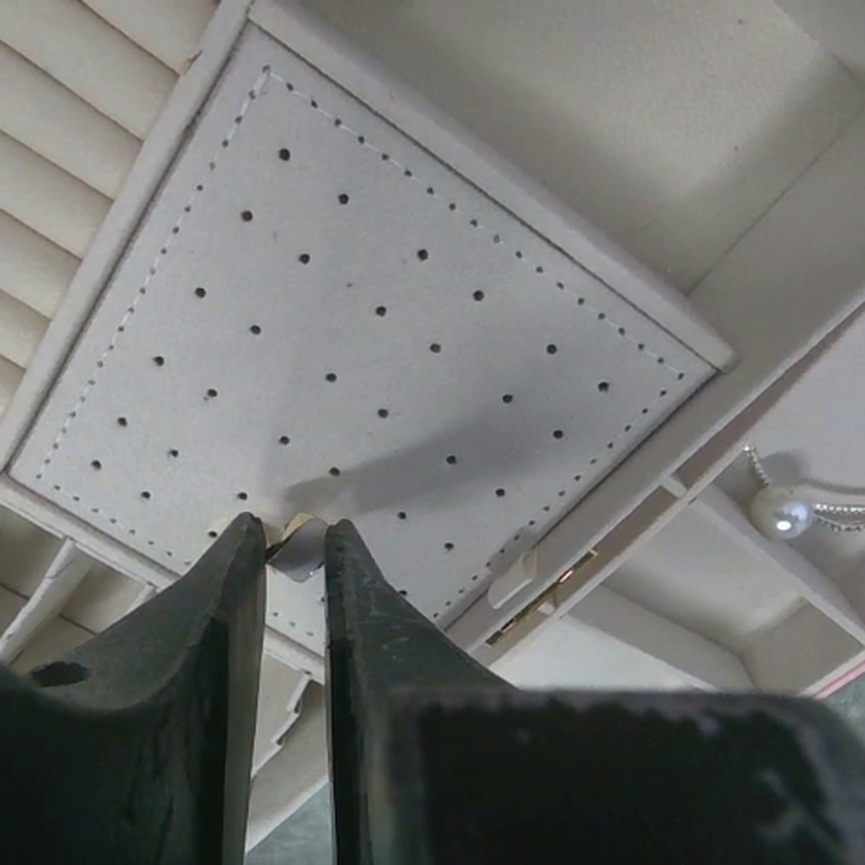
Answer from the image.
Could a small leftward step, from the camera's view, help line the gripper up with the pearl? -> No
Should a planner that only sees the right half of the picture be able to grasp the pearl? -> Yes
